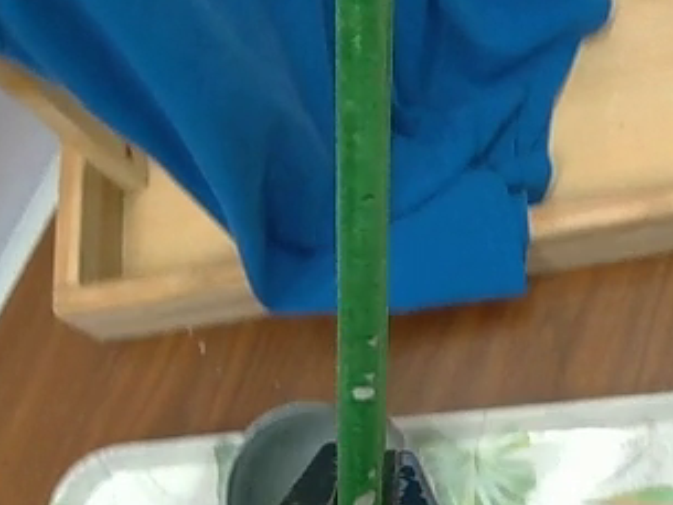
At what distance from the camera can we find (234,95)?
0.327m

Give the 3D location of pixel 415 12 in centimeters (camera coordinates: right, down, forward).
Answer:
(4.4, -13.1, 48.0)

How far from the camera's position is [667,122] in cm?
48.4

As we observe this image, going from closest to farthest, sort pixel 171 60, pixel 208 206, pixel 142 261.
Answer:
pixel 171 60 < pixel 208 206 < pixel 142 261

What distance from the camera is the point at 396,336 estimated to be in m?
0.490

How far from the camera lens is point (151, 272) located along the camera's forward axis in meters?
0.542

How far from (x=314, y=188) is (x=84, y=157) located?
0.190m

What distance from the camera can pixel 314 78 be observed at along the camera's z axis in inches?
15.24

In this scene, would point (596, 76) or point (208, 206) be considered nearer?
point (208, 206)

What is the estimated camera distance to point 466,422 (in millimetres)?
446

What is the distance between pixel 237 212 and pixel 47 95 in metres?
0.171

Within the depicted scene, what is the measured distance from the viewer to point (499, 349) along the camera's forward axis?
469 millimetres

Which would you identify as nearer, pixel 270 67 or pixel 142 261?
pixel 270 67

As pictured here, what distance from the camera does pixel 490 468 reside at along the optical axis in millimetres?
441

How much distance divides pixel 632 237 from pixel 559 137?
0.277 ft

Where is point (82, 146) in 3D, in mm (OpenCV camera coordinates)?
(-147, -61, 524)

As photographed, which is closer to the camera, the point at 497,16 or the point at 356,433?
the point at 356,433

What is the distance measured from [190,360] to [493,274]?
0.195 m

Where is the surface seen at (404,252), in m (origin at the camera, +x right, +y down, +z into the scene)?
(0.036, 0.000, 0.443)

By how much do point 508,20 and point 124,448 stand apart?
33.2cm

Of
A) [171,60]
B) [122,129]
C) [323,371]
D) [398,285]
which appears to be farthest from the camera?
[323,371]

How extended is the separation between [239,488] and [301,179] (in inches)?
5.66

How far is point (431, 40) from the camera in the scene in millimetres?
498
